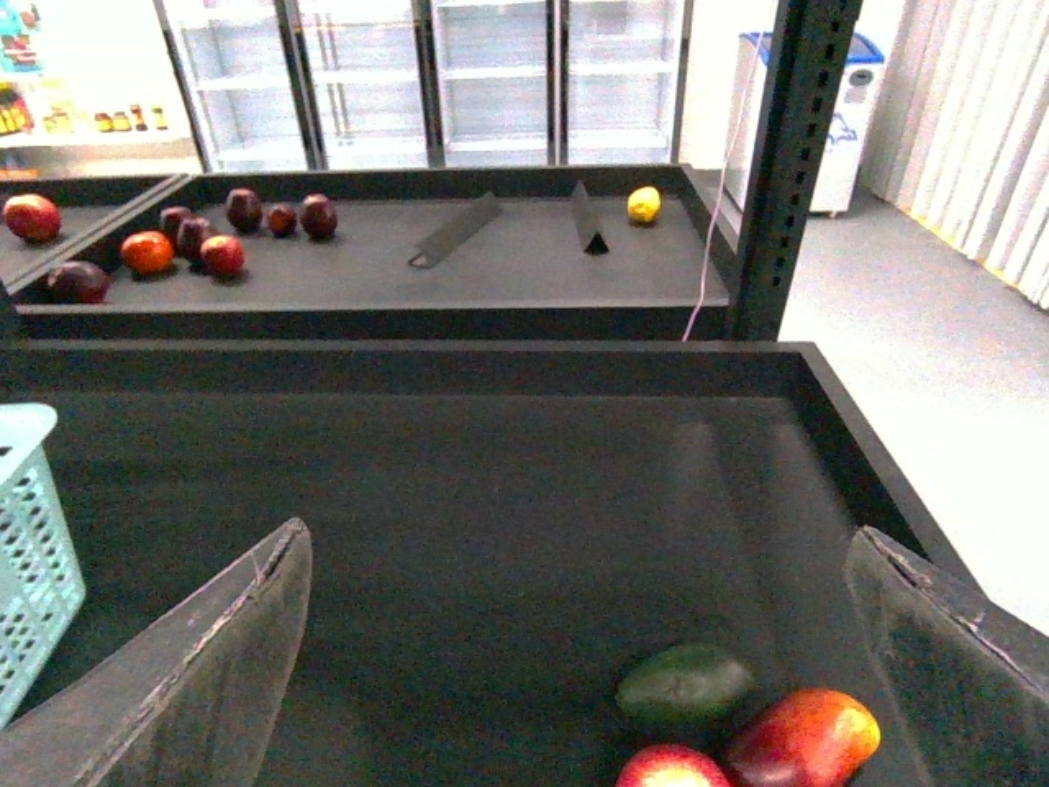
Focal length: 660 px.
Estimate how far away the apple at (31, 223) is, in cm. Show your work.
Physical size ≈ 10.0 cm
Edge pixels: (31, 194), (31, 241)
Apparent size = 241 - 194 = 47 px
Depth = focal length * physical size / apparent size = 660 * 10.0 / 47 = 140.4 cm
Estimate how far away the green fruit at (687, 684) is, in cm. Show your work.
Physical size ≈ 9.6 cm
Edge pixels: (620, 684), (754, 684)
Apparent size = 754 - 620 = 134 px
Depth = focal length * physical size / apparent size = 660 * 9.6 / 134 = 47.3 cm
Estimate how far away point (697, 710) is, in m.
0.46
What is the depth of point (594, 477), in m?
0.72
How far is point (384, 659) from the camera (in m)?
0.54
